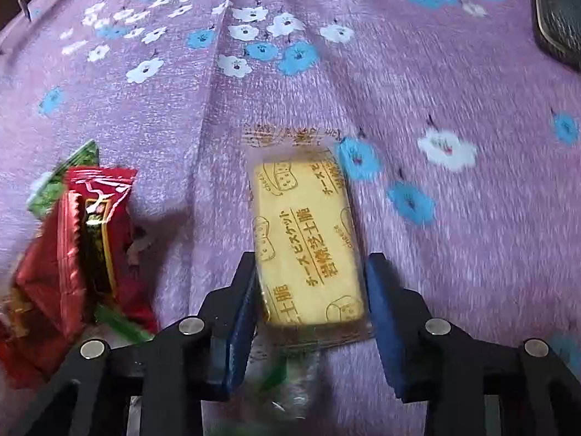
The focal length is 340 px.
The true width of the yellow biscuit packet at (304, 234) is 1.4 in.
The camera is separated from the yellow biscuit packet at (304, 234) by 4.7 in.
